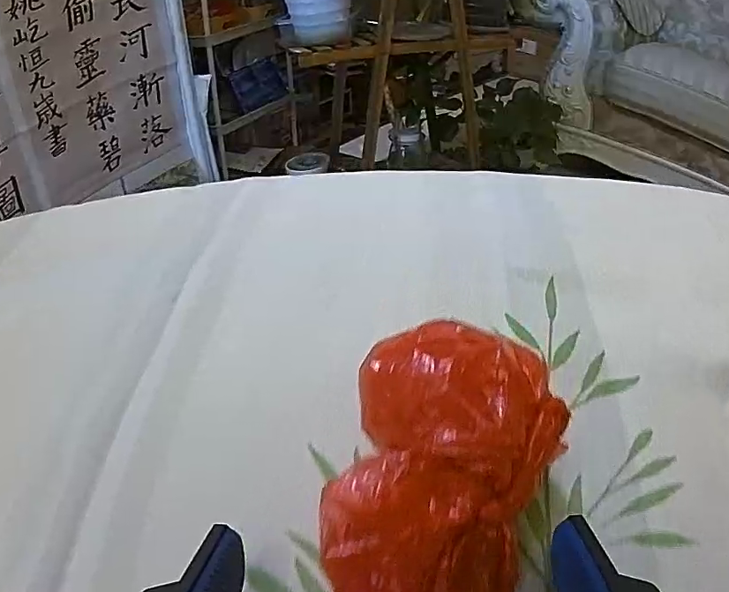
The distance between the lens and the plant stand at pixel (417, 42) is 1.131 m.
The distance between the lens and the surface at (259, 590) is 0.115 m.
The distance between the lens and the flowered tablecloth at pixel (81, 351) is 0.187 m.
The distance between the lens and the crumpled red plastic bag at pixel (443, 492) is 0.098 m.
The distance between the lens and the surface at (33, 96) is 0.742 m.
The distance between the lens and the surface at (658, 394) is 0.156 m.
The 3D distance between the crumpled red plastic bag at pixel (443, 492) and the flowered tablecloth at pixel (81, 351) comes to 0.154 m.
A straight line from the surface at (259, 590) to the plant stand at pixel (417, 42) would be 1.213 m long.
